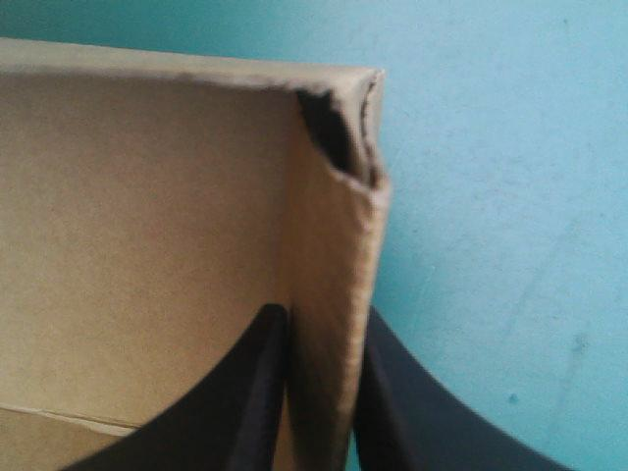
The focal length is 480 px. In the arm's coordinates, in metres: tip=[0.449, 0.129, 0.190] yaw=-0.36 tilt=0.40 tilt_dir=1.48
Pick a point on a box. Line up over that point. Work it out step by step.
Box: at (183, 191)
Where the gripper would land: (339, 286)
Gap right in the image ≈ -0.057 m
Gap up in the image ≈ 0.040 m
Image right, in the arm's axes = (cos(yaw), sin(yaw)) = (cos(-0.36), sin(-0.36)) = (0.936, -0.352)
Image up, in the arm's axes = (-sin(yaw), cos(yaw)) = (0.352, 0.936)
Move = gap right × image right + gap up × image up = -0.057 × (0.936, -0.352) + 0.040 × (0.352, 0.936) = (-0.039, 0.058) m
New position = tip + move = (0.449, 0.129) + (-0.039, 0.058) = (0.410, 0.187) m
Distance to move = √((-0.039)² + 0.058²) = 0.070 m
Lined up before moving (within 0.02 m)? 0.070 ≥ 0.02, so no
